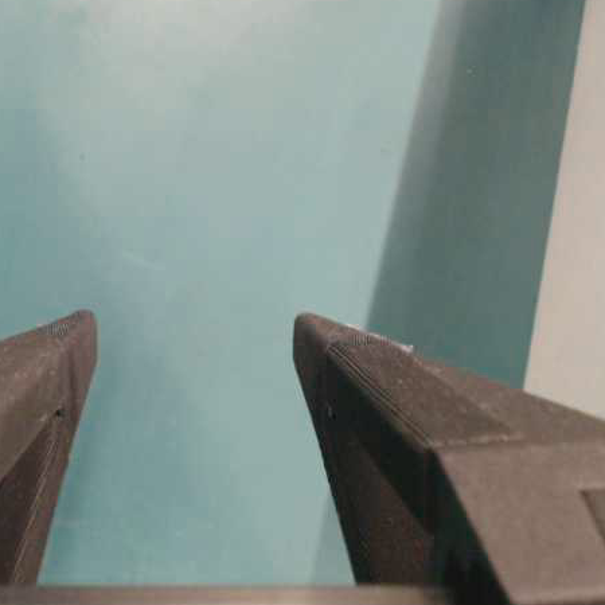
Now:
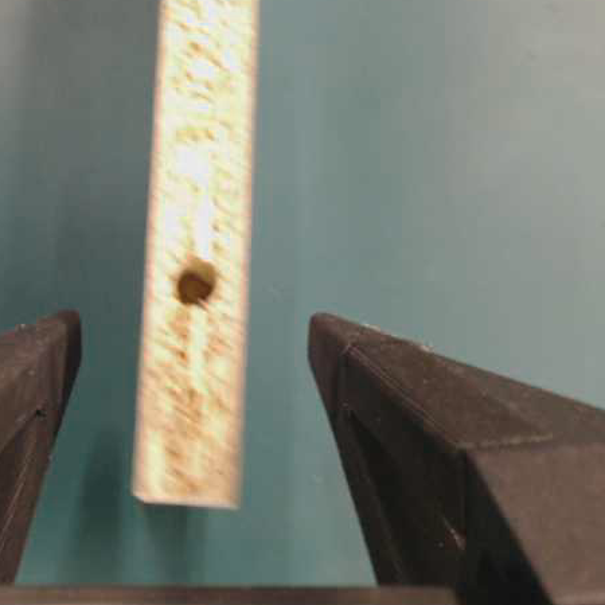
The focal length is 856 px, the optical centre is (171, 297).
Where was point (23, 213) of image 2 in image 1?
[434, 258]
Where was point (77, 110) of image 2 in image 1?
[485, 188]
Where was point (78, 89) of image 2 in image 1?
[488, 172]
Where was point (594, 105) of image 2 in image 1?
out of view
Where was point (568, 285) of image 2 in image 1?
out of view
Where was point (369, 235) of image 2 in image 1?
out of view
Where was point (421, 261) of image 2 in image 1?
out of view
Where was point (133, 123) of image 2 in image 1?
[529, 206]
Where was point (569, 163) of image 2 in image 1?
out of view
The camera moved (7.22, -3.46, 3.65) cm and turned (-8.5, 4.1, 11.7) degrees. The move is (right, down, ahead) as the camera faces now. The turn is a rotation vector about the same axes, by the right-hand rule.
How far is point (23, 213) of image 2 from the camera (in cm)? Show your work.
In image 1: (434, 258)
Lens distortion: small
Corrected for the turn = (434, 258) rotated by (8.5, -4.1, -11.7) degrees = (347, 85)
Parallax in x = 347 - 23 = 324 px
Pixels from centre = 347 - 171 = 176 px
Depth = (focal length * move right - pixels from centre * move ahead) / parallax = (856 * 7.22 - 176 * 3.65) / 324 = (6180.32 - 642.4) / 324 = 5537.92 / 324 = 17.1 cm
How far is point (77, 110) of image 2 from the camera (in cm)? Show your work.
In image 1: (485, 188)
Lens distortion: small
Corrected for the turn = (485, 188) rotated by (8.5, -4.1, -11.7) degrees = (386, 3)
Parallax in x = 386 - 77 = 309 px
Pixels from centre = 386 - 171 = 215 px
Depth = (focal length * move right - pixels from centre * move ahead) / parallax = (856 * 7.22 - 215 * 3.65) / 309 = (6180.32 - 784.75) / 309 = 5395.57 / 309 = 17.5 cm
